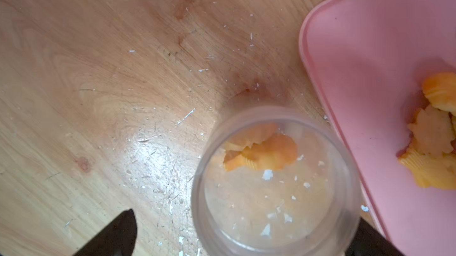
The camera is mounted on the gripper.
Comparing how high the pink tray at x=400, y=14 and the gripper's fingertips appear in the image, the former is higher.
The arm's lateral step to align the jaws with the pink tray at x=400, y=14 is 0.15 meters to the right.
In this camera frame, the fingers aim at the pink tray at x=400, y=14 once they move up.
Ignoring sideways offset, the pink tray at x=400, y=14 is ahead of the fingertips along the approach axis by 0.15 meters.
